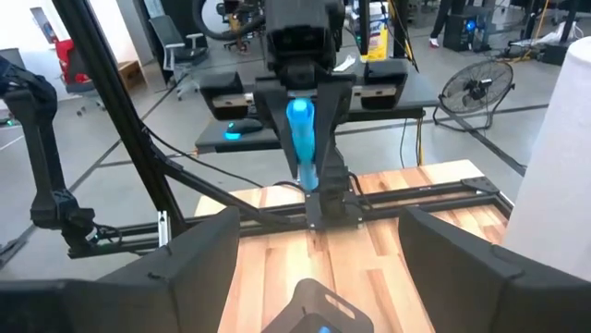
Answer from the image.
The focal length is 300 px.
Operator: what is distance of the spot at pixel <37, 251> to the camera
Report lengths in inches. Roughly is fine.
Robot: 79 in or so.
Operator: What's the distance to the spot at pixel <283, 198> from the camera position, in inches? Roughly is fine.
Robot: I'd say 32 in.
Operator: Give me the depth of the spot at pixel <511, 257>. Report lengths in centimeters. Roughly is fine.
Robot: Approximately 7 cm.
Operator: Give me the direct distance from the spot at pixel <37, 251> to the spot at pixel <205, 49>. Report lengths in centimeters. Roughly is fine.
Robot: Somewhere around 368 cm.
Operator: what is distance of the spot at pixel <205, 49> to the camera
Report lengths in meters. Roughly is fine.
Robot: 4.73 m, roughly.
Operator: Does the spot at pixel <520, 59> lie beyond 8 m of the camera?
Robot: no
